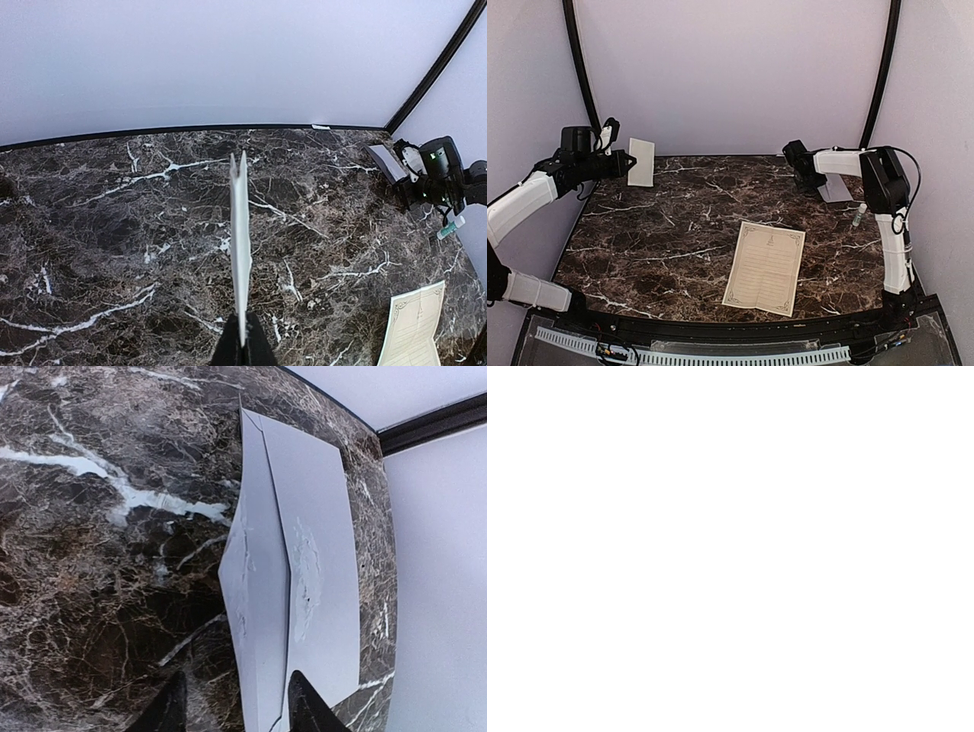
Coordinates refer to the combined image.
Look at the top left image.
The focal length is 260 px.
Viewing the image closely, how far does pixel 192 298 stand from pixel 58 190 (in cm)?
26.4

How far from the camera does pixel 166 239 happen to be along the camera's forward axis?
0.36m

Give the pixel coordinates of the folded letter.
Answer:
(240, 244)

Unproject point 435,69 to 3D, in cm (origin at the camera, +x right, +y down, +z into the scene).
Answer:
(65.6, -38.1, 63.4)

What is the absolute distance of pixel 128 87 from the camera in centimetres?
40.8

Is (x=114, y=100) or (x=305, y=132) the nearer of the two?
(x=114, y=100)

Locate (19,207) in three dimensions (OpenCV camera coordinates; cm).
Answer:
(-33.6, 3.6, 30.4)

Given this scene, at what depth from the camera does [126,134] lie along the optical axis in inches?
17.87

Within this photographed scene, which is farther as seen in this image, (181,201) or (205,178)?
(205,178)

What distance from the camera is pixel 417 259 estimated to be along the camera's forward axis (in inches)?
18.95

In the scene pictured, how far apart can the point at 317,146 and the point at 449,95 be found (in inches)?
21.31

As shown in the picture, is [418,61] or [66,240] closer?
[66,240]

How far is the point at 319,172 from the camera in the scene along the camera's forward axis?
1.791ft

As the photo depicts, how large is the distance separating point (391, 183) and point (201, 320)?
1.909ft

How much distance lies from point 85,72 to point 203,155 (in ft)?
0.84

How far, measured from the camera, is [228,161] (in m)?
0.49

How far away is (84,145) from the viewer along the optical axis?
410 mm

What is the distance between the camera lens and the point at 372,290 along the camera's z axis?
1.319ft
